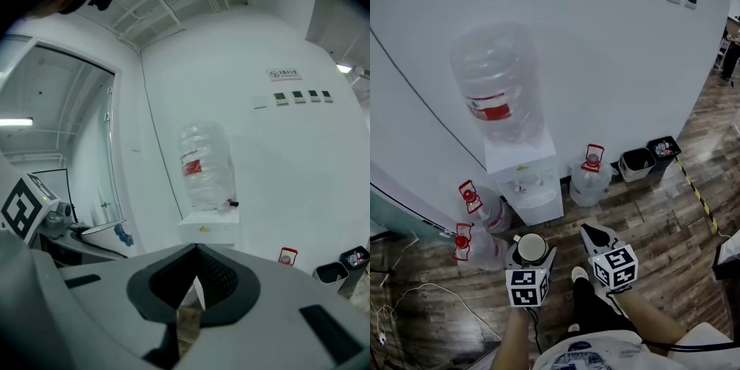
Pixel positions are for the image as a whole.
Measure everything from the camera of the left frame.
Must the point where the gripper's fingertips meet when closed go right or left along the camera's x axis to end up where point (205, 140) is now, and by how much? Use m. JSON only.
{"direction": "right", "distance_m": 0.079}

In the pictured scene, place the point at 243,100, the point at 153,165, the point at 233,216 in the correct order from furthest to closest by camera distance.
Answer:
the point at 153,165
the point at 243,100
the point at 233,216

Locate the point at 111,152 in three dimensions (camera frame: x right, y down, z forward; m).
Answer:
(-0.542, -0.238, 0.726)

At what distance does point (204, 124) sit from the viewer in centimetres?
45.6

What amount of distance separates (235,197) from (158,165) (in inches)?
23.96

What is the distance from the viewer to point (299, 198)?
1.418ft

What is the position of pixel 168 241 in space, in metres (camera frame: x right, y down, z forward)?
(-0.151, 0.496, 0.901)

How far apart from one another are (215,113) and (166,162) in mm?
484

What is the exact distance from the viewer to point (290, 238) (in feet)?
1.511

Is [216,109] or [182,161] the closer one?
[182,161]

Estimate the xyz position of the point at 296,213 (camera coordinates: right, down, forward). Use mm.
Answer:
(661, 174, 446)

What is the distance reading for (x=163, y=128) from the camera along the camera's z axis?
31.53 inches

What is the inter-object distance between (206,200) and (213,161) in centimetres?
18.1

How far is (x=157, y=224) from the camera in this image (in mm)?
928

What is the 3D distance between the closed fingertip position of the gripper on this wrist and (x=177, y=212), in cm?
72.9

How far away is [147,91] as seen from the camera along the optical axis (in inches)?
33.64

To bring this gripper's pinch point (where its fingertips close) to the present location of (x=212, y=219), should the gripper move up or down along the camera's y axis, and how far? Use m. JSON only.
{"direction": "down", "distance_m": 0.098}

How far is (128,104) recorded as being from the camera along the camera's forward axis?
83.4 centimetres

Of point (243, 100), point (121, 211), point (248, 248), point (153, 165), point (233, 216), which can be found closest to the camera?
point (233, 216)

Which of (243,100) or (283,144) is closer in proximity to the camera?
(283,144)

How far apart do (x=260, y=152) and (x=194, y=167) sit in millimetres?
411

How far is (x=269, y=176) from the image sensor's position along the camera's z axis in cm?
52.0

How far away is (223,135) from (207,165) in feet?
0.596

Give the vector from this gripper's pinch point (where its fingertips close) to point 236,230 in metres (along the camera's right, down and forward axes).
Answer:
(0.195, 0.131, 0.279)

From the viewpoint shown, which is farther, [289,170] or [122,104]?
[122,104]

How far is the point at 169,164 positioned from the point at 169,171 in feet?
0.175

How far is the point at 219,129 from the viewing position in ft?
1.528
